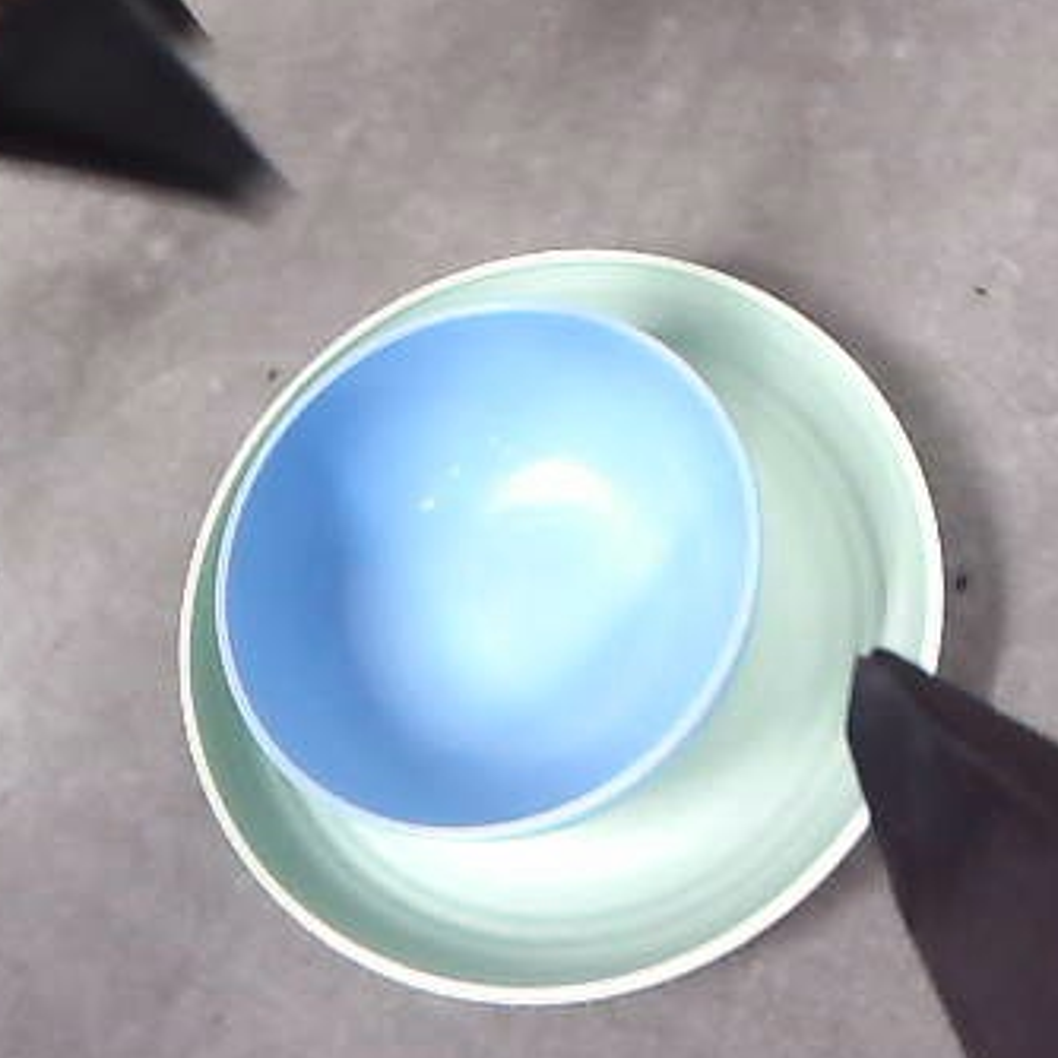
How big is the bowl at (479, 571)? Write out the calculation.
Real span ≈ 13.1 cm
Edge pixels: (223, 570), (755, 570)
Apparent span = 755 − 223 = 532 px
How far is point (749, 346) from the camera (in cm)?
38.4
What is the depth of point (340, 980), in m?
0.360
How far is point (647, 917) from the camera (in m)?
0.338
